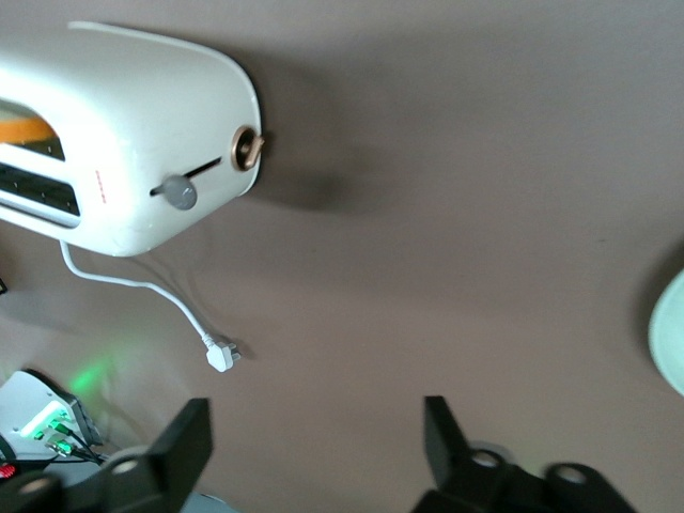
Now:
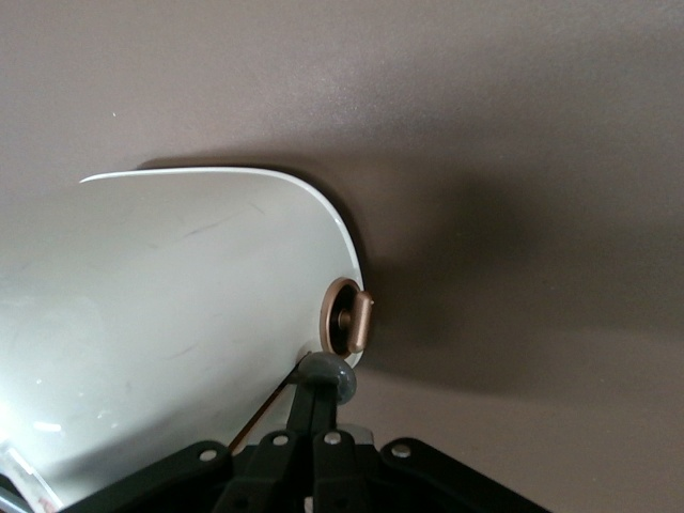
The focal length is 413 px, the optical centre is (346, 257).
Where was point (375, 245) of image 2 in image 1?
[273, 114]
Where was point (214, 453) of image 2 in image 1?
on the gripper
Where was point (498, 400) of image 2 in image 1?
[328, 216]
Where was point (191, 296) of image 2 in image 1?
[179, 104]
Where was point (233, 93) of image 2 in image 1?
out of view
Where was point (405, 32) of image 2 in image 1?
out of view
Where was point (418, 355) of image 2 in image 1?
[288, 187]
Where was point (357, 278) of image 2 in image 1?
[260, 130]
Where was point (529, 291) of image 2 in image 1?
[350, 151]
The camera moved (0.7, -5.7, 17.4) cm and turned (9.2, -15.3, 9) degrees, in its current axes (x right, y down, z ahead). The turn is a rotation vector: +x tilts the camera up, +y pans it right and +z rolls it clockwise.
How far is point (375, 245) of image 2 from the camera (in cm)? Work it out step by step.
Same point in image 1: (273, 114)
Lens distortion: small
With the camera's turn undone = (273, 114) rotated by (-9.2, 15.3, -9) degrees = (369, 191)
Disparity in y = 191 - 245 = -54 px
Pixels from centre = 191 - 257 = -66 px
Depth = (focal length · move down - pixels from centre · move ahead) / disparity = (413 · (-5.7) - (-66) · 17.4) / (-54) = (-2354.1 - (-1148.4)) / (-54) = -1205.7 / (-54) = 22.3 cm
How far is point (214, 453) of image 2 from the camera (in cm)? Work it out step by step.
Same point in image 1: it moves with the camera, so can't triangulate
Estimated depth ≈ 10.4 cm
